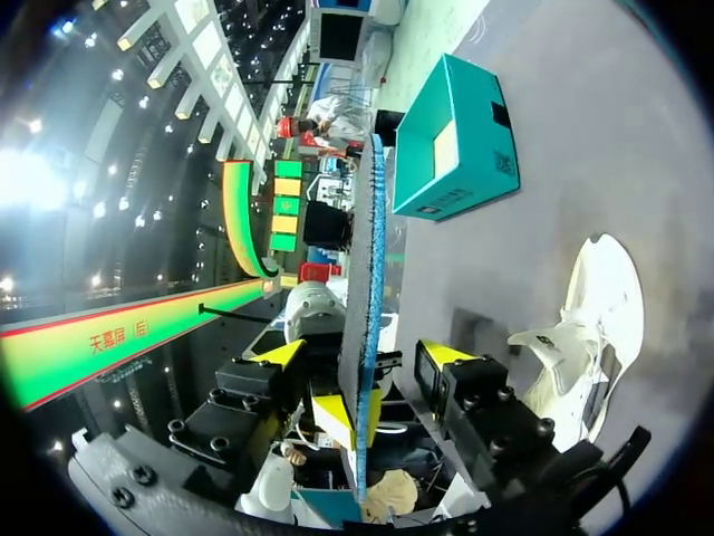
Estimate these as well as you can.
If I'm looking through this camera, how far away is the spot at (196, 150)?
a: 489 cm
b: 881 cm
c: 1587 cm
a
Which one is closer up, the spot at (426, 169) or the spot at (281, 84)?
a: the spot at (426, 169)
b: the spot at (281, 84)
a
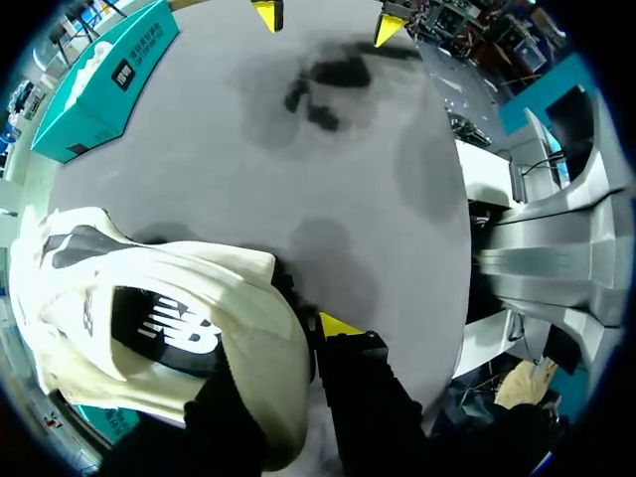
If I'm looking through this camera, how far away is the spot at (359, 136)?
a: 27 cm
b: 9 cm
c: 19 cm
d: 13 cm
a
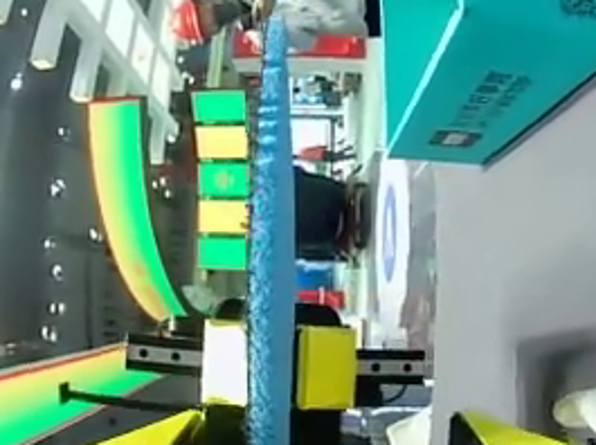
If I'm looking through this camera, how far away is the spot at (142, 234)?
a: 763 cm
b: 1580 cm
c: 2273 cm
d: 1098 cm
a
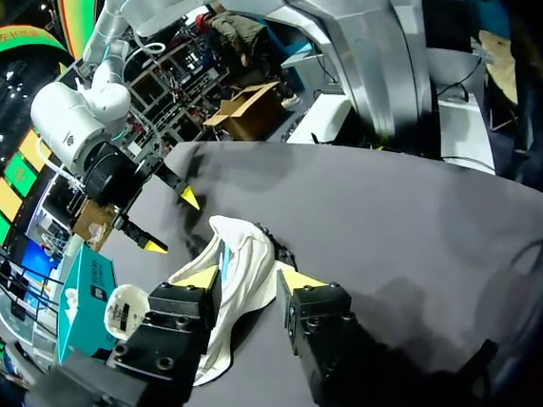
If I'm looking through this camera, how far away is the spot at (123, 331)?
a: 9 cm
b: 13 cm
b
